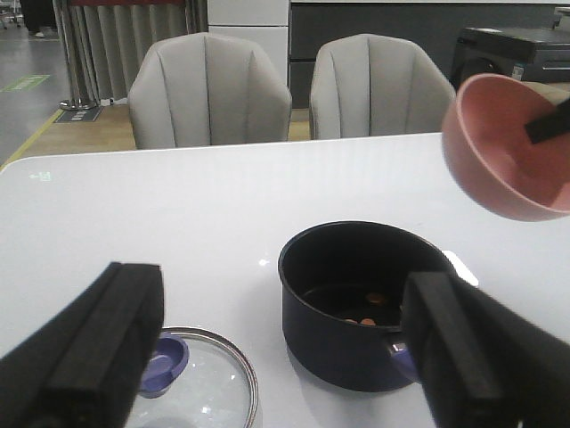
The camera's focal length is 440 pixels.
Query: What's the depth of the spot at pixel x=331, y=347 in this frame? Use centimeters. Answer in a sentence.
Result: The spot at pixel x=331, y=347 sits 37.3 cm from the camera.
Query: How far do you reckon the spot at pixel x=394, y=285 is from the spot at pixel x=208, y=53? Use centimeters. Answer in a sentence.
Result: The straight-line distance between the spot at pixel x=394, y=285 and the spot at pixel x=208, y=53 is 108.6 cm.
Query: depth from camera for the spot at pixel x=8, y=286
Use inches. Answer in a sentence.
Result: The estimated depth of the spot at pixel x=8, y=286 from the camera is 20.6 in.
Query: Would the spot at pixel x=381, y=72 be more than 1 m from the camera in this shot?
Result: Yes
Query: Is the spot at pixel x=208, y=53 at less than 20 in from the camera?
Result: No
